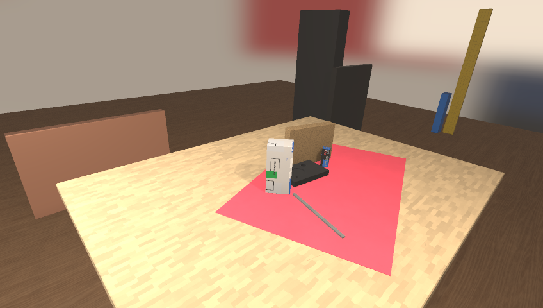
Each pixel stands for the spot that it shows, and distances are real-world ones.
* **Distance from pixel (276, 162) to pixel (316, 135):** 254 millimeters
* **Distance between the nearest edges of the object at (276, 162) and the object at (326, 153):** 176 millimeters
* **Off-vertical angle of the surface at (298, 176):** 86 deg
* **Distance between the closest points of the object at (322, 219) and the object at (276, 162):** 6 millimeters
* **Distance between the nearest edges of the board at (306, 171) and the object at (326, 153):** 22 millimeters
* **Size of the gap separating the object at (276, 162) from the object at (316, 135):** 114 millimeters
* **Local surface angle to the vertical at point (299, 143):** 0 deg
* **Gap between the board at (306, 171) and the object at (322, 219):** 35 millimeters
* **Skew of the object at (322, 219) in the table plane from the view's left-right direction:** 60 deg
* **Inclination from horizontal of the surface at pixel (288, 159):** 90 deg
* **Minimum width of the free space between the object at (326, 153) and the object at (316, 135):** 12 millimeters
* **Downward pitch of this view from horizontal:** 24 deg
